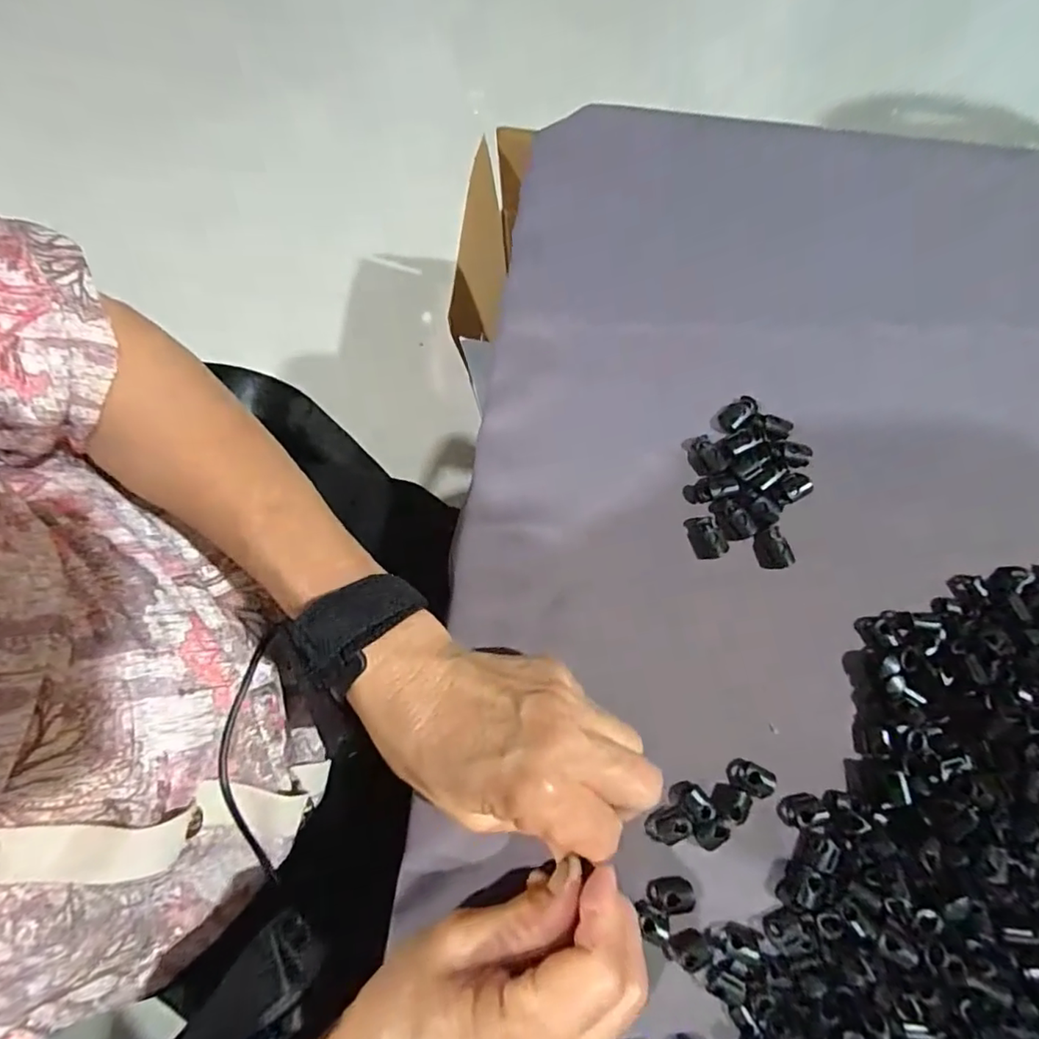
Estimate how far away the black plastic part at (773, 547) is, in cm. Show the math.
Endpoints: (763, 530), (781, 569)
True span ≈ 2.1 cm
Apparent span = sqrt((781 - 763)^2 + (569 - 530)^2) = 43 px
Focal length ≈ 580 px
Distance = focal length * true span / apparent span = 580 * 2.1 / 43 = 28.3 cm
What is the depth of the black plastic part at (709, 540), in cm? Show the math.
Endpoints: (697, 517), (716, 559)
True span ≈ 2.3 cm
Apparent span = sqrt((716 - 697)^2 + (559 - 517)^2) = 46 px
Distance = focal length * true span / apparent span = 580 * 2.3 / 46 = 29.0 cm
